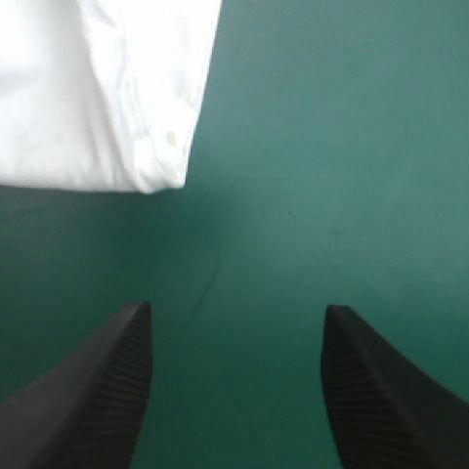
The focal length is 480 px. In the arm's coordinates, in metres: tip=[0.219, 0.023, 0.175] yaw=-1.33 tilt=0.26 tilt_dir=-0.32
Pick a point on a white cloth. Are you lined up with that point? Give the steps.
White cloth: pixel (75, 95)
Spot straight below the gripper: (203, 252)
Error right in the picture ~ -0.053 m
Error up in the picture ~ 0.066 m
Picture right, in the arm's axes = (cos(yaw), sin(yaw)) = (cos(-1.33), sin(-1.33)) = (0.238, -0.971)
Picture up, in the arm's axes = (-sin(yaw), cos(yaw)) = (0.971, 0.238)
Move = error right * picture right + error up * picture up = -0.053 * (0.238, -0.971) + 0.066 * (0.971, 0.238) = (0.051, 0.067) m
Goal = tip + move = (0.219, 0.023) + (0.051, 0.067) = (0.270, 0.090) m
Distance to move = sqrt(0.051**2 + 0.067**2) = 0.084 m
Lined up (within 0.02 m)? 0.084 >= 0.02, so no
